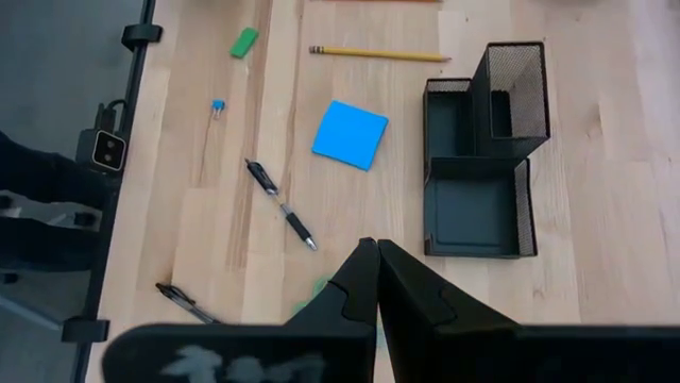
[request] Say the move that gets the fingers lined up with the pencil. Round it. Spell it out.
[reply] four centimetres left; eight centimetres up
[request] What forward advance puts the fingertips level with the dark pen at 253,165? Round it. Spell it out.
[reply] thirty-three centimetres
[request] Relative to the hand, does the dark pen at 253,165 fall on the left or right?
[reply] left
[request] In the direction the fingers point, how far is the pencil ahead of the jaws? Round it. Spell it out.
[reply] forty-one centimetres
